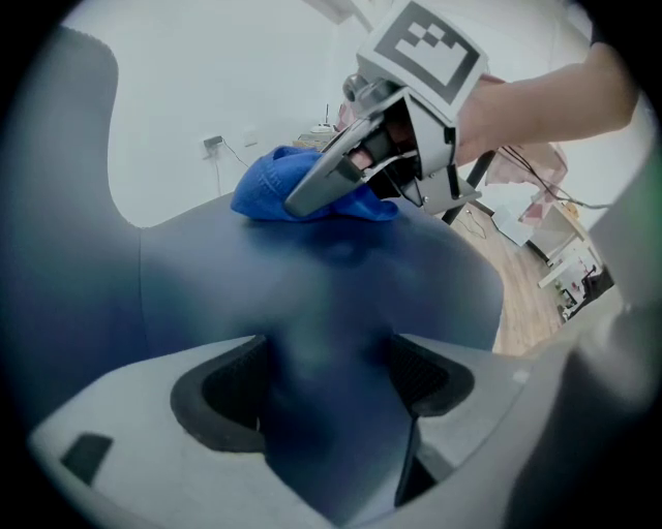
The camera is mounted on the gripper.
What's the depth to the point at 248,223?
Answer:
16.4 cm
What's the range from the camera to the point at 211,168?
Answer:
61.4 cm
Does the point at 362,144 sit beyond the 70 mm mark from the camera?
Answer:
yep
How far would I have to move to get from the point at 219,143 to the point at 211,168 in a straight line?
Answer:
13.9 cm
